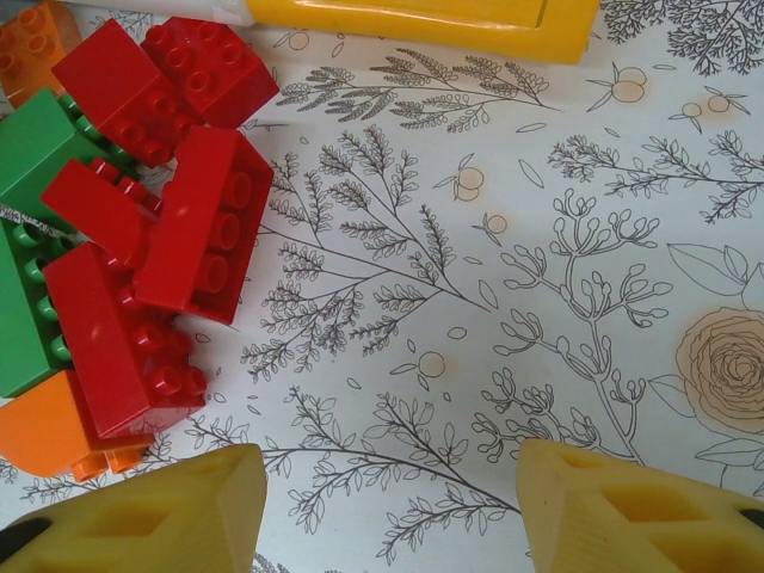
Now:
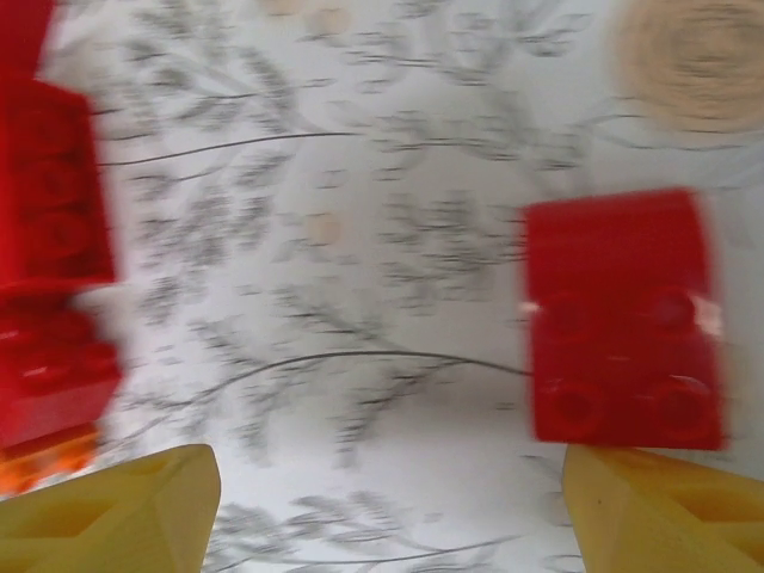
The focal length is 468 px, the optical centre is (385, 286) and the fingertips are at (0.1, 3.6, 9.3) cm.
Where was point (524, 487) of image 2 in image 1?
out of view
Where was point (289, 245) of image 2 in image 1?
[401, 364]
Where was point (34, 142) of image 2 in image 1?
[235, 198]
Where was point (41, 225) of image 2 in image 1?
[207, 262]
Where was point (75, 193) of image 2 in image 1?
[235, 242]
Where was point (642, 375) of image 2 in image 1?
out of view
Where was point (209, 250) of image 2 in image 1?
[328, 336]
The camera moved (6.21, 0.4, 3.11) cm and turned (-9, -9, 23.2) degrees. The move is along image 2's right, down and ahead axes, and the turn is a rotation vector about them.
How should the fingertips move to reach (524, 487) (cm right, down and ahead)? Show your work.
Match in image 1: out of view, so can't triangulate
Depth by eye: about 10.7 cm
Right of the camera = (x - centre x) * depth / focal length = (524 - 385) * 10.7 / 468 = 3.2 cm
Down from the camera = (y - centre y) * depth / focal length = (487 - 286) * 10.7 / 468 = 4.6 cm
From the fingertips = (right, down, depth) - fingertips = (3.2, 4.6, 10.7) - (0.1, 3.6, 9.3) = (3.1, 1.0, 1.4) cm
Between the fingers? maybe
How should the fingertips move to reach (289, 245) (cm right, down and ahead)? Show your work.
Match in image 1: (401, 364)
Lens distortion: small
With the camera's turn undone = (401, 364) rotated by (9, 9, -23.2) degrees = (488, 265)
Parallax in x = 488 - 289 = 199 px
Pixels from centre = 488 - 385 = 103 px
Depth = (focal length * move right - pixels from centre * move ahead) / parallax = (468 * 6.21 - 103 * 3.11) / 199 = (2906.28 - 320.33) / 199 = 2585.95 / 199 = 13.0 cm
Right of the camera = (x - centre x) * depth / focal length = (289 - 385) * 13.0 / 468 = -2.7 cm
Down from the camera = (y - centre y) * depth / focal length = (245 - 286) * 13.0 / 468 = -1.1 cm
From the fingertips = (right, down, depth) - fingertips = (-2.7, -1.1, 13.0) - (0.1, 3.6, 9.3) = (-2.8, -4.7, 3.7) cm
Between the fingers? no
